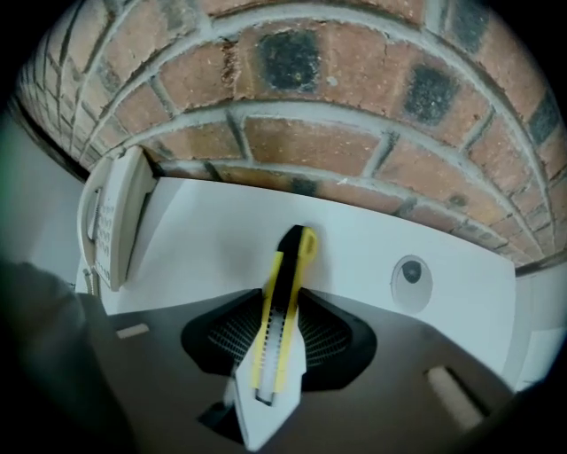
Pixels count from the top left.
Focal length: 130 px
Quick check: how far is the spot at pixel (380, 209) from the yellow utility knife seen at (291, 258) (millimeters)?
~128 mm
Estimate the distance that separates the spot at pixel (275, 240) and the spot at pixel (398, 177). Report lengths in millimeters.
~131 mm
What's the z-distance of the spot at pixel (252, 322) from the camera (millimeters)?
~85 mm
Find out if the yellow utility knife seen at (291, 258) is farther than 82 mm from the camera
yes
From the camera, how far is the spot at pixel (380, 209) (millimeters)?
~146 mm
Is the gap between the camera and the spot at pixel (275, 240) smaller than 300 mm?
yes
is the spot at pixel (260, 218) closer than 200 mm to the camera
yes
